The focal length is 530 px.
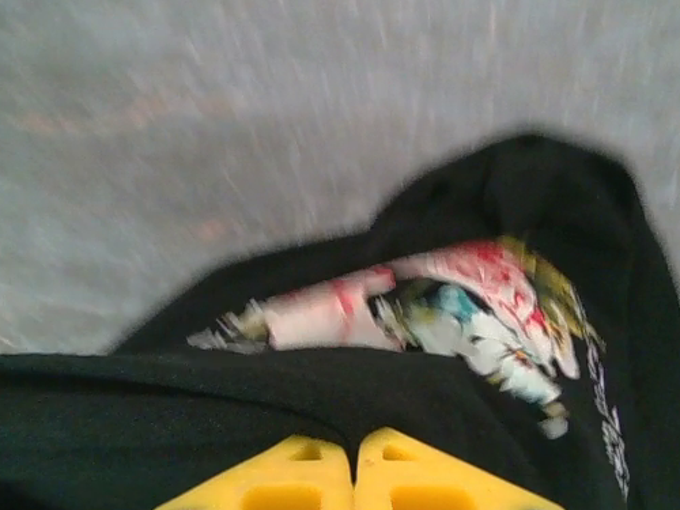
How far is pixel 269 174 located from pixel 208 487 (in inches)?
12.62

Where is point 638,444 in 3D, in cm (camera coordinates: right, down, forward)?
(15.7, 10.0, 27.3)

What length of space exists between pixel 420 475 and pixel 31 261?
1.219ft

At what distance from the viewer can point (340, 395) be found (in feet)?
0.31

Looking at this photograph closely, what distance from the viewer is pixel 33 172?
1.284 ft

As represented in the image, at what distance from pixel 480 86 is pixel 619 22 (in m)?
0.12

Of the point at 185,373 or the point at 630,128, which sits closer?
the point at 185,373

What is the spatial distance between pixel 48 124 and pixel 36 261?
0.11 metres

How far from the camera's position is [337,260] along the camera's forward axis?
1.082ft

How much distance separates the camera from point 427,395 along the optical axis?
0.11 metres

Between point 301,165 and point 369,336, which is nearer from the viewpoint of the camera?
point 369,336

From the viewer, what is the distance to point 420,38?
0.41 meters

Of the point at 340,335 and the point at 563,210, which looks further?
the point at 563,210

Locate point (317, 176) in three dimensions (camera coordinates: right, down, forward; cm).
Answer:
(-1.6, -5.5, 37.4)

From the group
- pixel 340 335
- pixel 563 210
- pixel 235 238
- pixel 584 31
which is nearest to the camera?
pixel 340 335

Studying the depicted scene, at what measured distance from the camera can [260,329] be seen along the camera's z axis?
7.91 inches

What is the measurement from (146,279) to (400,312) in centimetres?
21.7

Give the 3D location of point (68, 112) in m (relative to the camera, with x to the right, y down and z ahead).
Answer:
(-0.205, -0.108, 0.405)

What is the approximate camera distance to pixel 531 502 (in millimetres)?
65

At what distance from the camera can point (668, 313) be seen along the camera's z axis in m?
0.31

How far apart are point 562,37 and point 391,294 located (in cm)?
30.1

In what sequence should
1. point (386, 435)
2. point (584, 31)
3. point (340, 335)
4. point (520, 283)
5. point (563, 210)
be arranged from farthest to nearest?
point (584, 31) → point (563, 210) → point (520, 283) → point (340, 335) → point (386, 435)

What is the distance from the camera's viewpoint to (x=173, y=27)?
0.42 m
